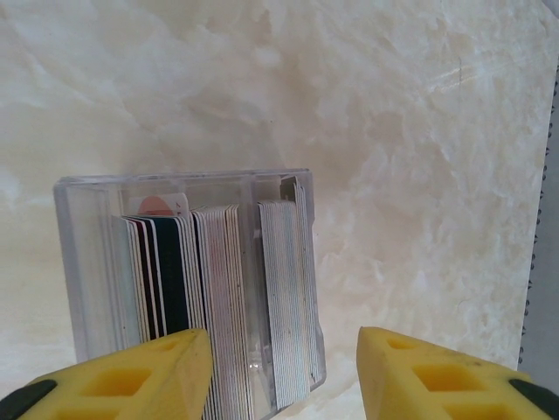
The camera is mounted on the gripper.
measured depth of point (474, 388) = 64 mm
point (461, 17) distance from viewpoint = 295 mm
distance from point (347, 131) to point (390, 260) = 100 mm
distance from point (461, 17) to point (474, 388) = 331 mm
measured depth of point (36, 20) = 140 mm
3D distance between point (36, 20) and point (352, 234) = 200 mm
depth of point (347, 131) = 229 mm
